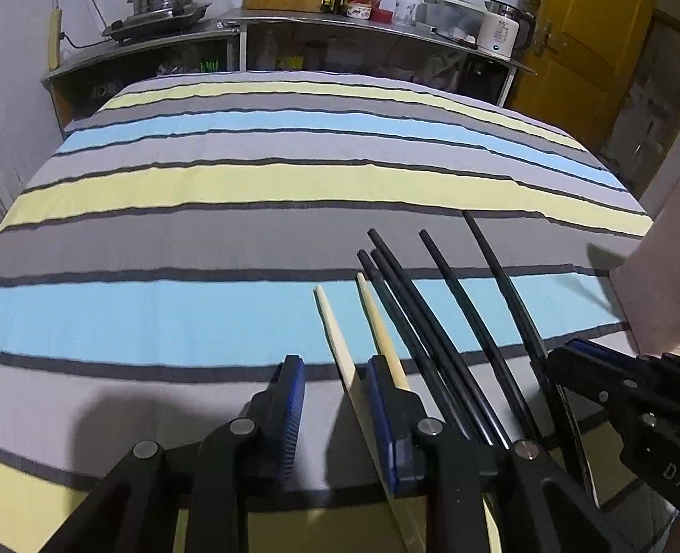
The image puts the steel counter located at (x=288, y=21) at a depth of 30 inches.
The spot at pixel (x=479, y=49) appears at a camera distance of 35 inches.
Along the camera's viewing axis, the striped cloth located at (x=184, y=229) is 7 inches out.
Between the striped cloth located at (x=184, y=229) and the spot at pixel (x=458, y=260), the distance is 6 inches.
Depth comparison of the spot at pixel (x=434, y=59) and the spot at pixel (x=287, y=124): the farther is the spot at pixel (x=434, y=59).
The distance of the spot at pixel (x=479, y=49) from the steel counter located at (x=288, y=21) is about 27 inches.
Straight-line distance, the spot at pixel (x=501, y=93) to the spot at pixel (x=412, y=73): 16 inches.
